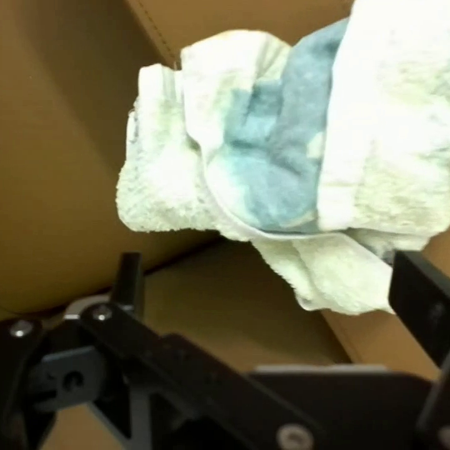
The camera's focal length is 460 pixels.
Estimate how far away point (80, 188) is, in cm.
58.4
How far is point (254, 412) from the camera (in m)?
0.073
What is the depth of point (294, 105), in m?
0.225
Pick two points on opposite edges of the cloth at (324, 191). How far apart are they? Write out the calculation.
Physical span ≈ 16.0 cm
Edge pixels: (324, 29), (324, 307)
Span in pixels = 307 - 29 = 278 px
